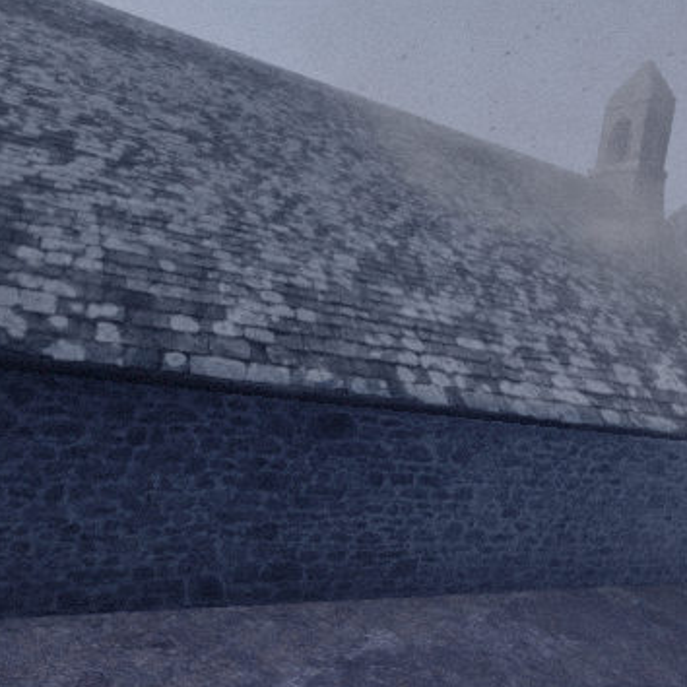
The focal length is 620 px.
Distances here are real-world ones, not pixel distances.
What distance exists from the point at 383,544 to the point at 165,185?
6.24m

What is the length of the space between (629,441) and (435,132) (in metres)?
8.94

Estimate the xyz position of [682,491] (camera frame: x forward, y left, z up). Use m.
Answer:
(11.70, -6.40, -2.76)

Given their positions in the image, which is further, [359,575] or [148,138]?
[148,138]

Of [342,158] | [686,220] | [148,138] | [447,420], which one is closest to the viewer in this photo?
[447,420]

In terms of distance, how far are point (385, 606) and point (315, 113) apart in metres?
9.95

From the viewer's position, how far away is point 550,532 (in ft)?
34.1

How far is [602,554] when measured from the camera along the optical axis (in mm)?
10986

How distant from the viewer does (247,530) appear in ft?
26.8

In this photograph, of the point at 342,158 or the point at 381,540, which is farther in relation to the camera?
the point at 342,158

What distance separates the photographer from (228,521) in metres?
8.05

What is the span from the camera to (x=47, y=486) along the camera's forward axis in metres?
7.12

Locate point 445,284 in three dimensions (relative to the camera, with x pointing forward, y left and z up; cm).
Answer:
(1102, -185, 109)

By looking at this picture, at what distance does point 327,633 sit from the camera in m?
7.97

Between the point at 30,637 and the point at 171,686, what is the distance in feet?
5.45

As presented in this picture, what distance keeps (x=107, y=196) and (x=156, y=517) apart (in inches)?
174

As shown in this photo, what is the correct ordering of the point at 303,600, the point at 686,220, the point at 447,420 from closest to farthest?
1. the point at 303,600
2. the point at 447,420
3. the point at 686,220

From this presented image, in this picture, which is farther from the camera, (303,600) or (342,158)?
(342,158)

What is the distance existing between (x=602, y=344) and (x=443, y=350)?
4183mm

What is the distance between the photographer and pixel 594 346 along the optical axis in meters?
11.9

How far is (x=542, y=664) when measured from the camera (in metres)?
8.12

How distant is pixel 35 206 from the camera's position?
807cm

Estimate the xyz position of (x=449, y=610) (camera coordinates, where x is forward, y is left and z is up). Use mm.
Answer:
(9163, -1542, -3800)
